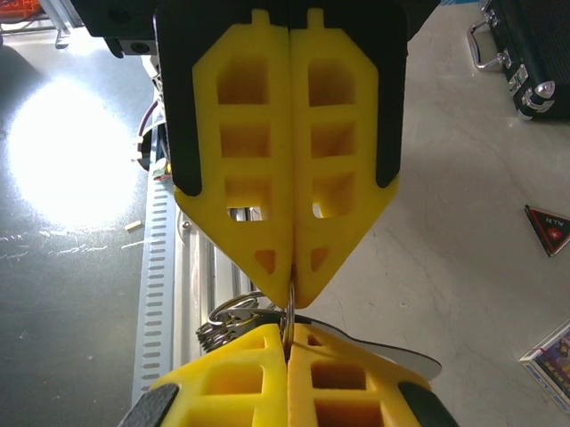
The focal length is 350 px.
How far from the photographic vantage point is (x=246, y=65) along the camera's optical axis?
0.072m

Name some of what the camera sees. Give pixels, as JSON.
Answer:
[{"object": "flat silvery blade", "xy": [396, 353]}]

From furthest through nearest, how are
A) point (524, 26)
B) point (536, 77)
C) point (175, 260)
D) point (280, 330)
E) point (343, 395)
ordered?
point (524, 26), point (536, 77), point (175, 260), point (280, 330), point (343, 395)

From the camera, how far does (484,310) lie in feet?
1.280

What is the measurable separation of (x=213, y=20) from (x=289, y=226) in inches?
1.76

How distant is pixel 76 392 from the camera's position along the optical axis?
1.195ft

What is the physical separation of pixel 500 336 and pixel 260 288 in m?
0.401

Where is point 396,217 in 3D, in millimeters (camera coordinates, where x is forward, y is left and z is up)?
(444, -147, -3)

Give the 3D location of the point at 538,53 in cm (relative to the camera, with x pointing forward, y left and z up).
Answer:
(47.3, -35.1, 22.0)

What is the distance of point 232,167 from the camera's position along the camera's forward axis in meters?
0.073

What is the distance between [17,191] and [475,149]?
63.6cm

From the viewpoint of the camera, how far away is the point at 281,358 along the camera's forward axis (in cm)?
7.3

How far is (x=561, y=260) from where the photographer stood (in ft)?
1.353

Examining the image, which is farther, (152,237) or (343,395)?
(152,237)

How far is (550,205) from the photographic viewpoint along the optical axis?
0.445 m

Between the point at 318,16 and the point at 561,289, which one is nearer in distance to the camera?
the point at 318,16

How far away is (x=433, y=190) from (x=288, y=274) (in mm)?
429

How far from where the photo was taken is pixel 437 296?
0.398m
